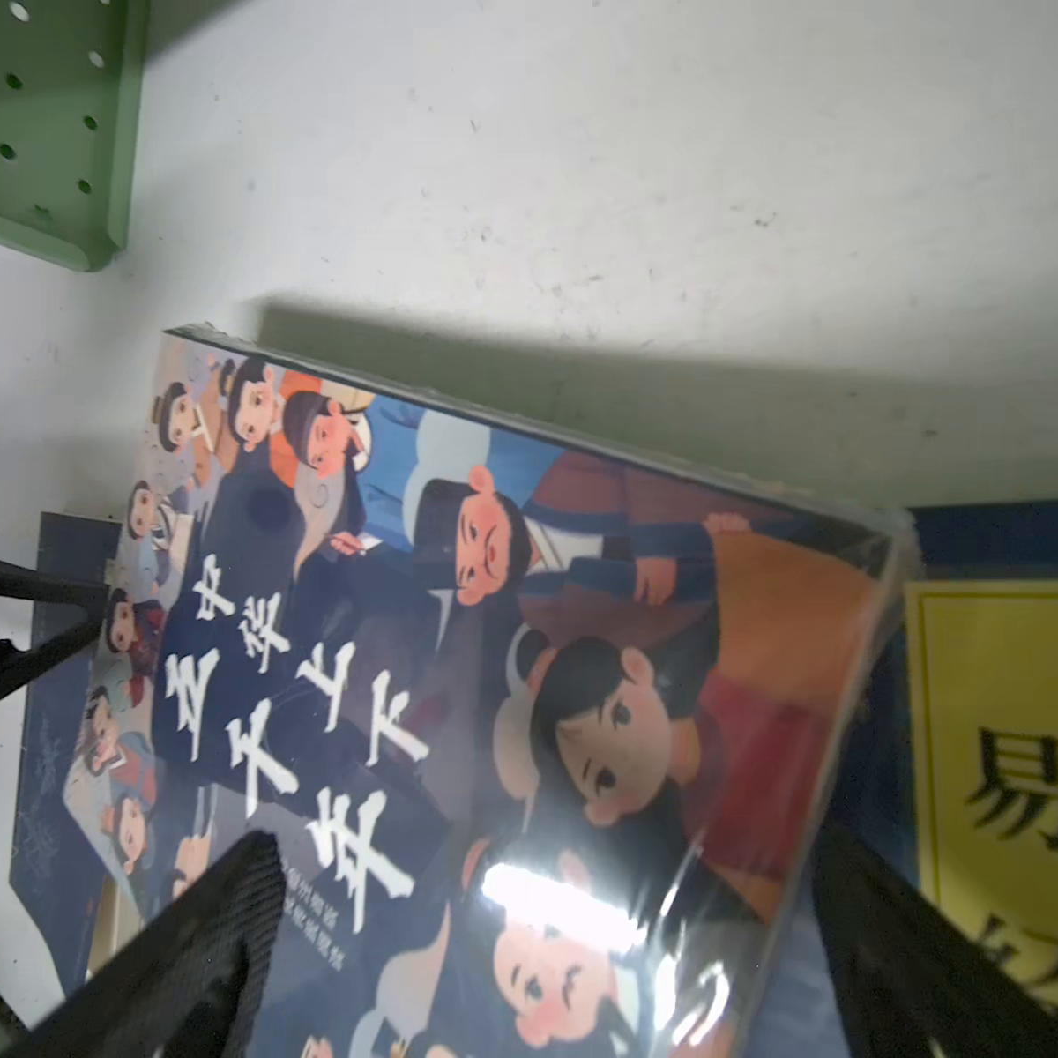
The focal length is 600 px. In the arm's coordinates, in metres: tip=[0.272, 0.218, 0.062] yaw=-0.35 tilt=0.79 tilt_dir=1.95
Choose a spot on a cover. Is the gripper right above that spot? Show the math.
Cover: pixel (480, 651)
Spot straight below the gripper: (599, 819)
Offset right in the image ~ -0.028 m
Offset up in the image ~ 0.027 m
Image right, in the arm's axes = (cos(yaw), sin(yaw)) = (cos(-0.35), sin(-0.35)) = (0.939, -0.343)
Image up, in the arm's axes = (-sin(yaw), cos(yaw)) = (0.343, 0.939)
Move = offset right * image right + offset up * image up = -0.028 * (0.939, -0.343) + 0.027 * (0.343, 0.939) = (-0.017, 0.035) m
Target = tip + move = (0.272, 0.218) + (-0.017, 0.035) = (0.255, 0.253) m
Distance to move = sqrt((-0.017)**2 + 0.035**2) = 0.039 m
Lined up (within 0.02 m)? 0.039 >= 0.02, so no
